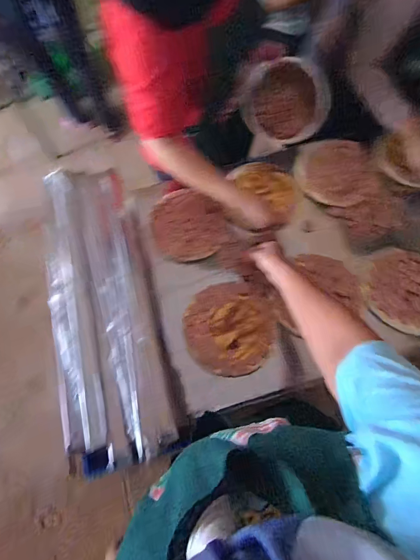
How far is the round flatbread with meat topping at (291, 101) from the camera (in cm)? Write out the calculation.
Edges: (239, 101), (331, 101)
Physical size ~ 22.6 cm
Size in pixels = 331 - 239 = 92 px
Focal length ~ 330 px
Distance = focal length * physical size / size in pixels = 330 * 22.6 / 92 = 81.1 cm
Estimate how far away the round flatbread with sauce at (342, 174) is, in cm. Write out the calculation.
Edges: (293, 174), (378, 174)
Physical size ~ 21.9 cm
Size in pixels = 378 - 293 = 85 px
Distance = focal length * physical size / size in pixels = 330 * 21.9 / 85 = 85.0 cm
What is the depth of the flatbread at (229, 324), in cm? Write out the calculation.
Edges: (231, 281), (231, 377)
Physical size ~ 21.2 cm
Size in pixels = 377 - 281 = 96 px
Distance = focal length * physical size / size in pixels = 330 * 21.2 / 96 = 72.9 cm
